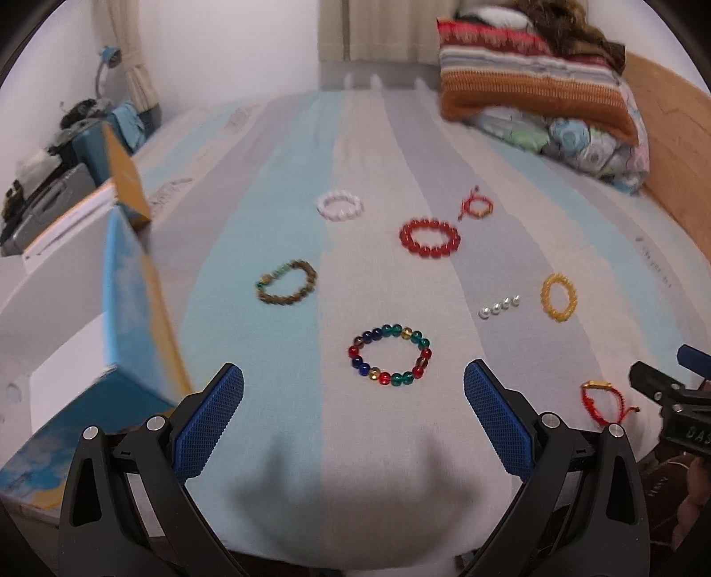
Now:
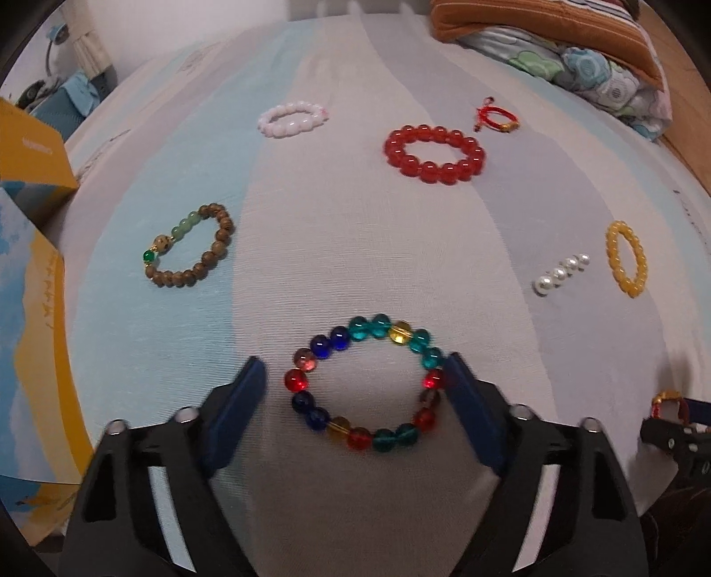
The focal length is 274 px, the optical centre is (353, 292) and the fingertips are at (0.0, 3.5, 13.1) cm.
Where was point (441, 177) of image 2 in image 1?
[431, 254]
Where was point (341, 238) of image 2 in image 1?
[376, 286]
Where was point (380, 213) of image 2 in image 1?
[396, 274]
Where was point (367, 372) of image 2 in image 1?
[389, 349]
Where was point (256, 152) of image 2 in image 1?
[321, 229]
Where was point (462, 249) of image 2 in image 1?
[439, 294]
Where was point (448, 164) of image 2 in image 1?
[436, 247]
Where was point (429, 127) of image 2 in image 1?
[428, 219]
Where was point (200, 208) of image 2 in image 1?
[291, 261]
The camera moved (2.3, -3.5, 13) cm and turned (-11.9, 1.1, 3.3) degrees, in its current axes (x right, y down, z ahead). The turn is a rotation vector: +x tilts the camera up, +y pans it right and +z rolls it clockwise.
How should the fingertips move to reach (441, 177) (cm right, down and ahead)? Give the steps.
Same point in image 1: (431, 254)
Lens distortion: too large to triangulate
Depth ≈ 16.3 cm
Right of the camera ≈ 5.8 cm
Down from the camera ≈ -7.6 cm
Offset = (right, down, depth) − fingertips = (5.8, -7.6, 16.3) − (0.0, 3.5, 13.1) = (5.8, -11.1, 3.2) cm
Would closing now pinch that exact spot? no
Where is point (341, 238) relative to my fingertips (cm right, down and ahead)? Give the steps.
Same point in image 1: (376, 286)
Lens distortion: small
With the camera's turn undone = (376, 286) rotated by (11.9, -1.1, -3.3) degrees = (369, 227)
Disparity in x = 369 − 341 = 28 px
Pixels from centre = 369 − 353 = 16 px
Depth = (focal length × move right − pixels from centre × move ahead) / disparity = (274 × 2.3 − 16 × 13) / 28 = (630.2 − 208) / 28 = 422.2 / 28 = 15.1 cm
Right of the camera = (x − centre x) × depth / focal length = (341 − 353) × 15.1 / 274 = -0.7 cm
Down from the camera = (y − centre y) × depth / focal length = (238 − 292) × 15.1 / 274 = -3.0 cm
Offset = (right, down, depth) − fingertips = (-0.7, -3.0, 15.1) − (0.0, 3.5, 13.1) = (-0.7, -6.5, 2.0) cm
Would closing now pinch that exact spot? no
